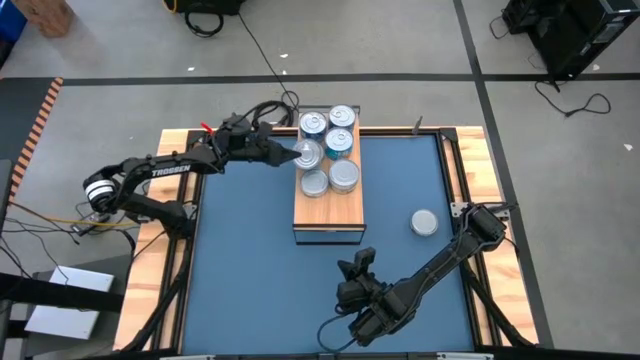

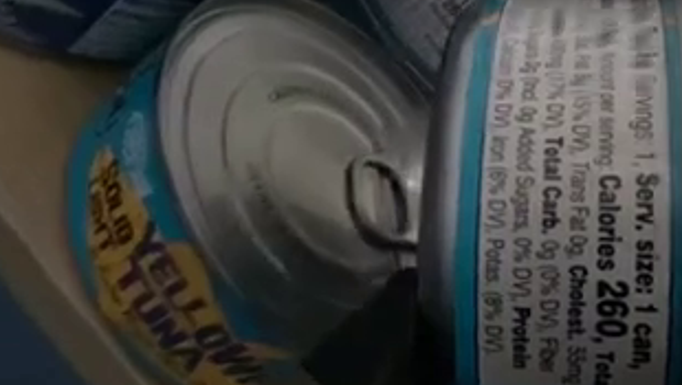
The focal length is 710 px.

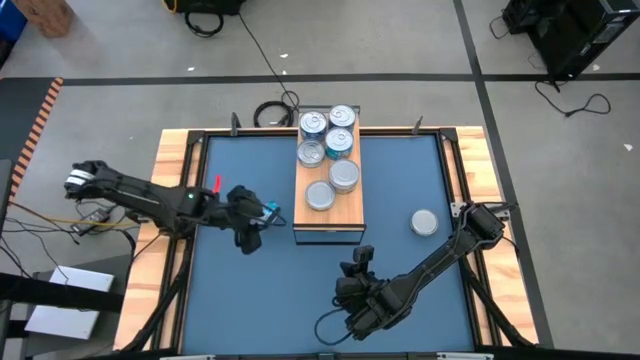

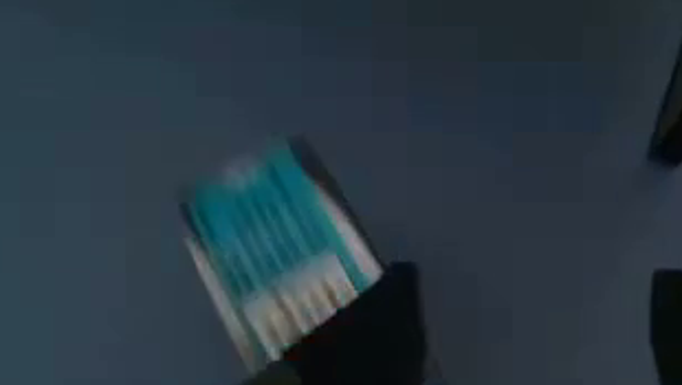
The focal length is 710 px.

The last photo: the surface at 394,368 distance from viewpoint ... 8.5cm.
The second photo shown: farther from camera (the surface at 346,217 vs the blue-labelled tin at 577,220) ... The surface at 346,217.
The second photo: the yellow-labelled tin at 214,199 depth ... 12.5cm.
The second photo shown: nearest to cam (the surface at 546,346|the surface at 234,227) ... The surface at 546,346.
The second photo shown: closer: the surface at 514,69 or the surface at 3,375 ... The surface at 514,69.
